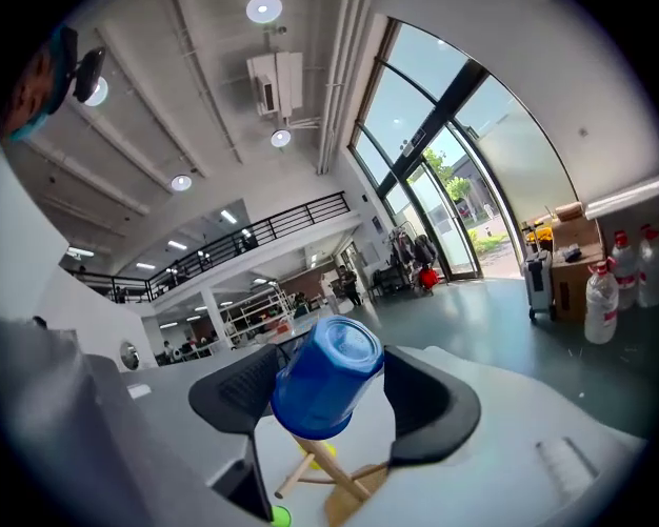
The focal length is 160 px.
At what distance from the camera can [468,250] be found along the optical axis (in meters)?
2.263

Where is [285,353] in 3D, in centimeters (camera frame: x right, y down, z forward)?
(-60.9, 125.7, 198.9)

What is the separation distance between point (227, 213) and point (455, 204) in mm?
6820

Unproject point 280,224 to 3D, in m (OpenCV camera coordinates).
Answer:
(-1.567, -1.253, 4.910)

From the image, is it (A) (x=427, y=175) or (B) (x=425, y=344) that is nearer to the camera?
(B) (x=425, y=344)

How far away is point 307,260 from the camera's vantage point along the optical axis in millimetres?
6550

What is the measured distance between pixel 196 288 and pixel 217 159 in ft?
14.226

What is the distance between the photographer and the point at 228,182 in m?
4.848

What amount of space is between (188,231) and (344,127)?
6747 mm

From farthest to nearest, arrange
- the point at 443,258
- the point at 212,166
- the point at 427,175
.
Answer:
1. the point at 212,166
2. the point at 443,258
3. the point at 427,175

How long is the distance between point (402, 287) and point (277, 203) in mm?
4691

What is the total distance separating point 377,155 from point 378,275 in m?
3.204

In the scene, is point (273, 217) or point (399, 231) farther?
point (273, 217)

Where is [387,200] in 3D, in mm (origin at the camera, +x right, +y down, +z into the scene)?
(1540, -1675, 3913)

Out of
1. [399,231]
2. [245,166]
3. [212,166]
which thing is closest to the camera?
[399,231]

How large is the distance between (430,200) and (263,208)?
15.587 feet

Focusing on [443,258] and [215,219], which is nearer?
[443,258]

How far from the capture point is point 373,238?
4.716 m

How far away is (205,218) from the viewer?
198.06 inches

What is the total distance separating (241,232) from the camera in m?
4.967

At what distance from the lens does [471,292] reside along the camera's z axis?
6.575ft

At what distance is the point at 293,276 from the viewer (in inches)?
276.91

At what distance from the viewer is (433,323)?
6.292ft
